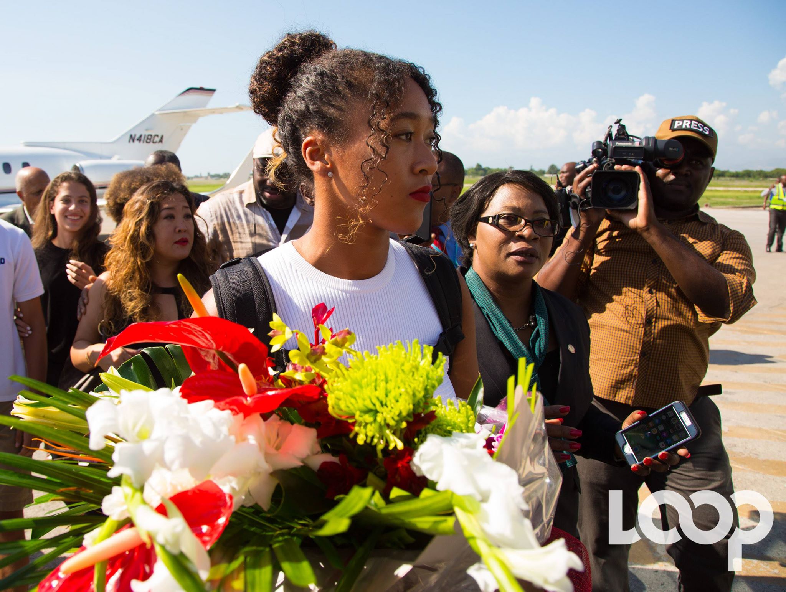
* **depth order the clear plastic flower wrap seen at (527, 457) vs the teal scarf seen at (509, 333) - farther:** the teal scarf
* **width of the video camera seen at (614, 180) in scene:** 0.18m
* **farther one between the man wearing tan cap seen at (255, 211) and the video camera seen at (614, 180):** the man wearing tan cap
